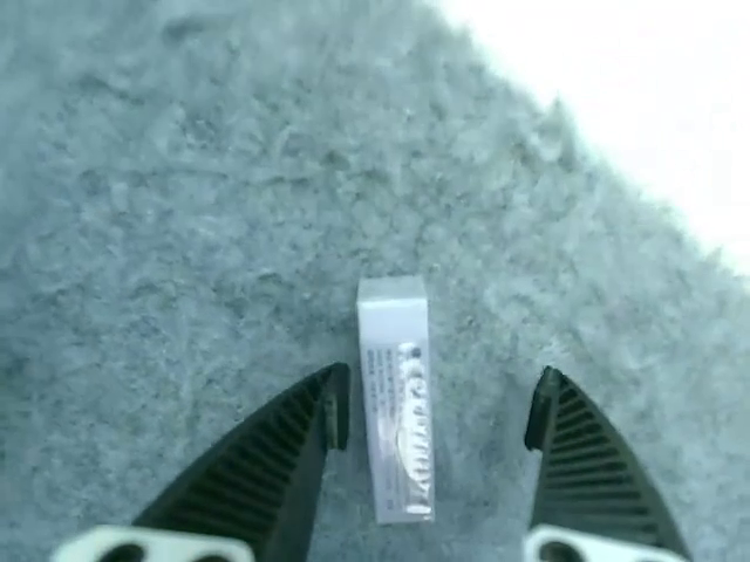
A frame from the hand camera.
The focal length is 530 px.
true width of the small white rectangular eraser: 15 mm
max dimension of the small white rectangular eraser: 63 mm
